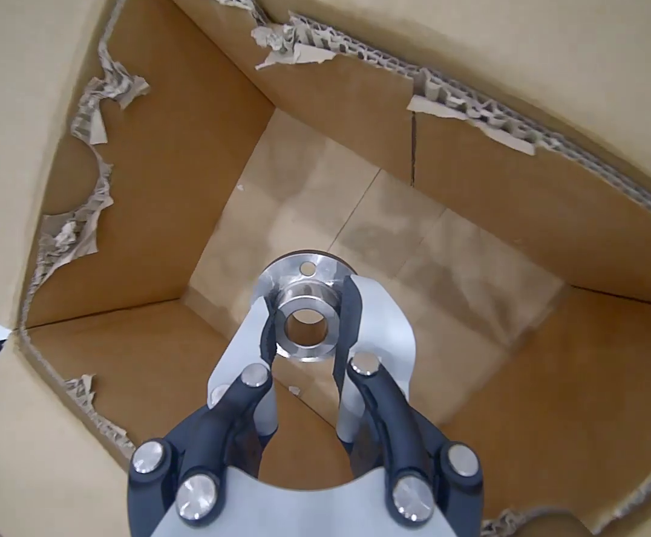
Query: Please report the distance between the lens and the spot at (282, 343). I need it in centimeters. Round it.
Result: 13 centimeters
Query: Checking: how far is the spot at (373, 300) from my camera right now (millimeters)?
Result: 105 millimeters
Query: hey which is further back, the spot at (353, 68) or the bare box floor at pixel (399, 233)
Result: the bare box floor at pixel (399, 233)
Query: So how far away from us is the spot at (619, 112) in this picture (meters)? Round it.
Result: 0.07 meters
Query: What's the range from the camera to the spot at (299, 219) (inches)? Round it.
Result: 11 inches
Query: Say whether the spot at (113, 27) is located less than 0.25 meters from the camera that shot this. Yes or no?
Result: yes
